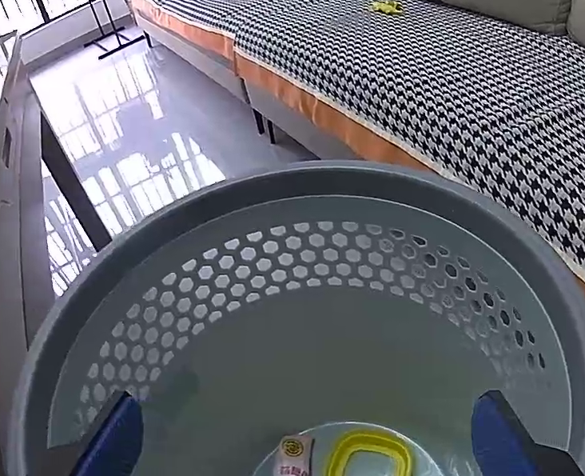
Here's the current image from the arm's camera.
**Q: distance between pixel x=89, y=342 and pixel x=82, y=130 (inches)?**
87.3 inches

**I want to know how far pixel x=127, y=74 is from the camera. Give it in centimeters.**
261.0 centimeters

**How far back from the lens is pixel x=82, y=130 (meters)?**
2.187 meters

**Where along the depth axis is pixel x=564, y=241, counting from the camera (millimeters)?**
583 millimeters

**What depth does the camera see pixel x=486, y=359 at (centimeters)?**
26.1 centimeters

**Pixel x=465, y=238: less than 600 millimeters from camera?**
Yes

